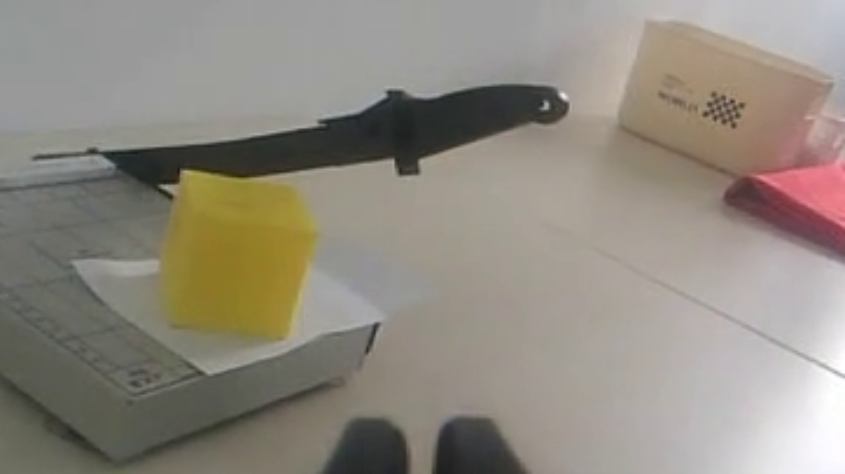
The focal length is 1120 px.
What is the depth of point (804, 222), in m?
1.298
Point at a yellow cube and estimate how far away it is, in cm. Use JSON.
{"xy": [239, 241], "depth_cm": 54.5}
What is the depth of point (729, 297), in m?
0.971
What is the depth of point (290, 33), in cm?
102.3
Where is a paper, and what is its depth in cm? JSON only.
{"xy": [332, 307], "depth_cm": 62.1}
